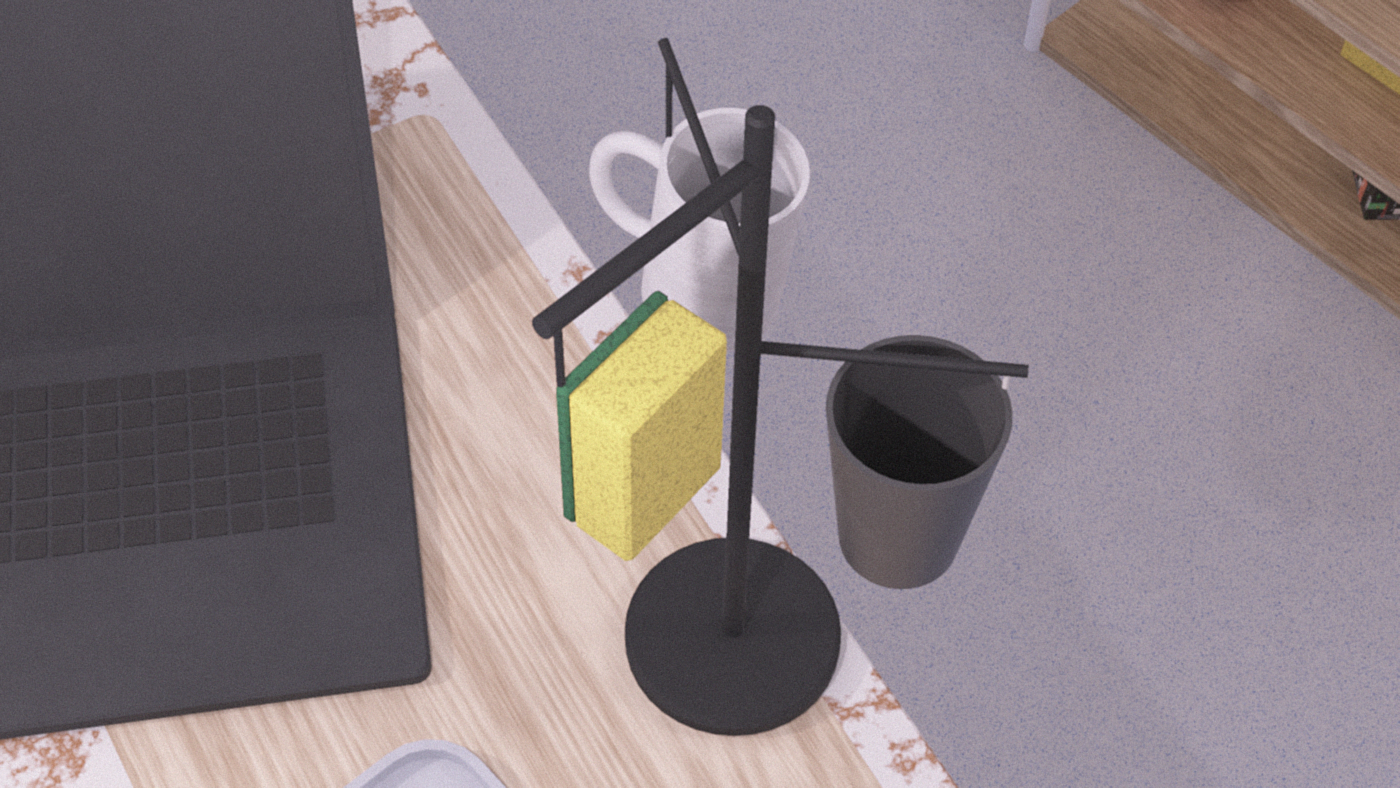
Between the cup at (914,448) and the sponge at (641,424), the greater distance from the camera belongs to the cup.
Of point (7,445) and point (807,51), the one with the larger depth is point (807,51).
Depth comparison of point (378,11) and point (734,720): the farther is point (378,11).
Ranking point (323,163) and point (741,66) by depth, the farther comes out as point (741,66).
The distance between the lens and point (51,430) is 1.27 m.
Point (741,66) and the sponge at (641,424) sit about 1.56 m from each other.
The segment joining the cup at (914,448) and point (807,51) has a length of 1.39 m.
